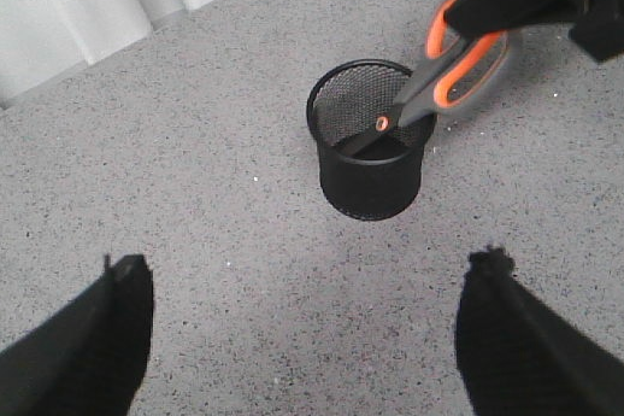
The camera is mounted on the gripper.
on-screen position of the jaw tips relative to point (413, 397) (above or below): above
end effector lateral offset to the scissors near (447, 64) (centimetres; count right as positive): 9
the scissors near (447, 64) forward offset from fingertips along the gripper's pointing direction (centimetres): 27
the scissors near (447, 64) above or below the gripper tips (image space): above
